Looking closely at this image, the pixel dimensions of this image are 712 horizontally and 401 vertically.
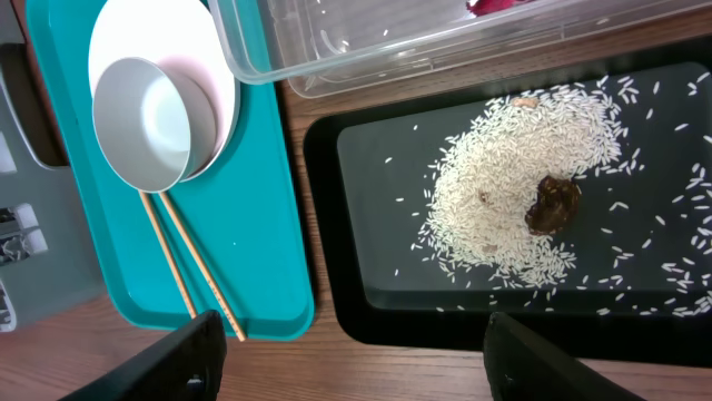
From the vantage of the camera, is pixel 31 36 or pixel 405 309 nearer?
pixel 405 309

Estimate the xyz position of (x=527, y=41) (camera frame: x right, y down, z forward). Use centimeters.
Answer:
(11.6, -10.4, 23.7)

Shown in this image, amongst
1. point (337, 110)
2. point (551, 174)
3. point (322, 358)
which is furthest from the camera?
point (322, 358)

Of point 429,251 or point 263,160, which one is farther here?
point 263,160

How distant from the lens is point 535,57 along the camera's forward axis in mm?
242

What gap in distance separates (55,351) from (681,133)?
0.82m

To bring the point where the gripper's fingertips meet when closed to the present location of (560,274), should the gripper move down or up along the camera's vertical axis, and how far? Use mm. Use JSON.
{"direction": "down", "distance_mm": 21}

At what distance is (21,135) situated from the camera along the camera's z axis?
0.42 m

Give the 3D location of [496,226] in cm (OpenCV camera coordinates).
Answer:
(10.8, 2.1, 27.0)

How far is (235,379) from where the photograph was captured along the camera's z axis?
427 millimetres

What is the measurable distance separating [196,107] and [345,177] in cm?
14.7

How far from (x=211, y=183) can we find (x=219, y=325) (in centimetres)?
30.4

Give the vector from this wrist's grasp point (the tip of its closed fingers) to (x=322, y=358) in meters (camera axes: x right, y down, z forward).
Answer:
(-0.031, 0.128, 0.273)

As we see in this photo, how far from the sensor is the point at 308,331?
1.205 feet

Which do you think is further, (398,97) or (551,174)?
(398,97)

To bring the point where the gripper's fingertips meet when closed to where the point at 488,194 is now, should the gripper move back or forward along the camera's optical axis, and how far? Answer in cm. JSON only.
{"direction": "forward", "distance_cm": 17.4}

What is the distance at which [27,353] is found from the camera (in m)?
0.61

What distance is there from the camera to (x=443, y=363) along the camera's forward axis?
0.32 meters

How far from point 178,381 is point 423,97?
245mm

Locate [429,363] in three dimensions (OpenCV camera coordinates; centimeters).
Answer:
(6.9, 14.7, 32.2)

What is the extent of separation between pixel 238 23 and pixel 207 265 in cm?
27.3

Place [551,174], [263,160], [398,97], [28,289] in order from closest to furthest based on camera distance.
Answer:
[551,174] < [398,97] < [263,160] < [28,289]

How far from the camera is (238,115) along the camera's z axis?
341 millimetres

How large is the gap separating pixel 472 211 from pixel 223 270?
270 millimetres

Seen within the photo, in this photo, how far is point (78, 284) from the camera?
1.467 feet

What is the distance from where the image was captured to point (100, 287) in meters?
0.47

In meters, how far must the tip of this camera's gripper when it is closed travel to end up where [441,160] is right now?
0.21
